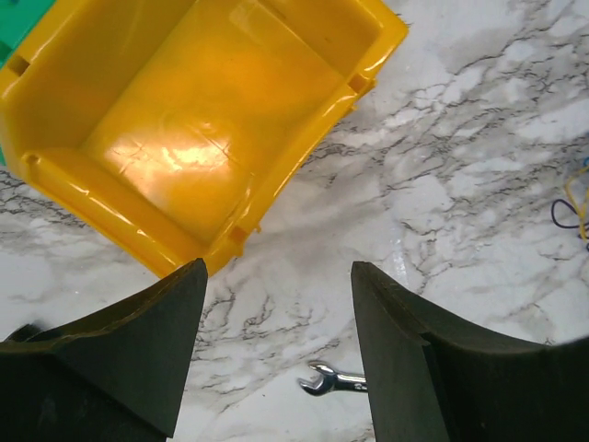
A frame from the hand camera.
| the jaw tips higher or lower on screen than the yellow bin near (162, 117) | lower |
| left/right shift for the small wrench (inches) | 1.2 right |
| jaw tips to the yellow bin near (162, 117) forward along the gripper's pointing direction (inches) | 4.6 |
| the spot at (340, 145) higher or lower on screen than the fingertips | higher |
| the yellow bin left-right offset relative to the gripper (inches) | 3.1 left |
